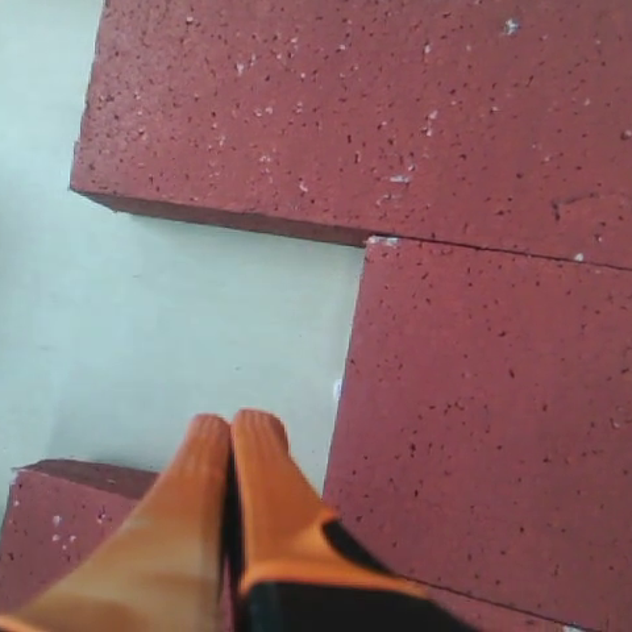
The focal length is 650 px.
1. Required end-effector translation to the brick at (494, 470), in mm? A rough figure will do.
right 90 / down 65 / forward 86
